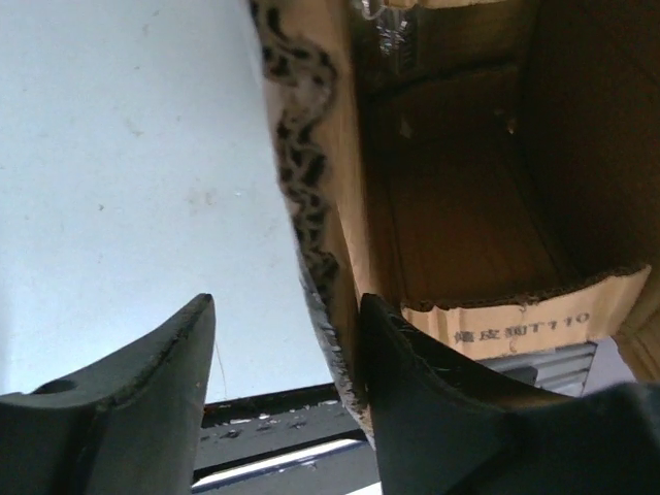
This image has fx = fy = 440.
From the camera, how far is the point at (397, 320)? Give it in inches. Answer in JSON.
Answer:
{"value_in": 5}
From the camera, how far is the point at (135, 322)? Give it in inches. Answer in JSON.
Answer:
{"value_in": 12}
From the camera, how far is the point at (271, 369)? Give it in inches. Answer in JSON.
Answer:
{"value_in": 15}
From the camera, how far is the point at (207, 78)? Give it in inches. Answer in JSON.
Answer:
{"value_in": 12}
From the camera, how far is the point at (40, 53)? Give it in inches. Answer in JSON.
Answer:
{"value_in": 9}
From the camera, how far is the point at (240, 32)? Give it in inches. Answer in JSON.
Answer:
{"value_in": 12}
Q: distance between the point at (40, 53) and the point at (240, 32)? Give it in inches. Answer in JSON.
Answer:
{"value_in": 5}
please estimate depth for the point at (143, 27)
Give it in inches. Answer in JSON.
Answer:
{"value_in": 10}
